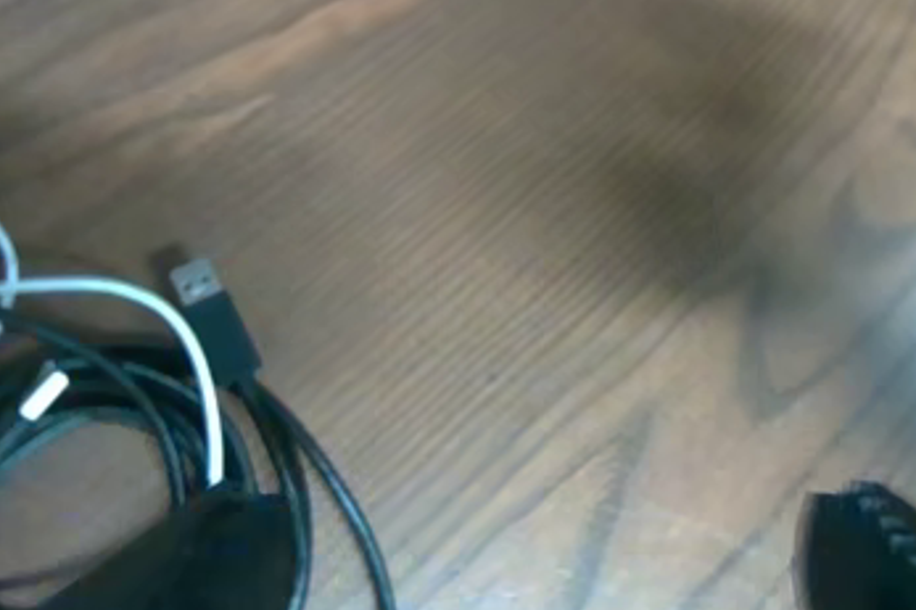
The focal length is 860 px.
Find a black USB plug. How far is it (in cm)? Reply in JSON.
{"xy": [207, 302], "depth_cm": 26.3}
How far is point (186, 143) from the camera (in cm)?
29.8
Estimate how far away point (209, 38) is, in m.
0.314
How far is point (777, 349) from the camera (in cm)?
35.9
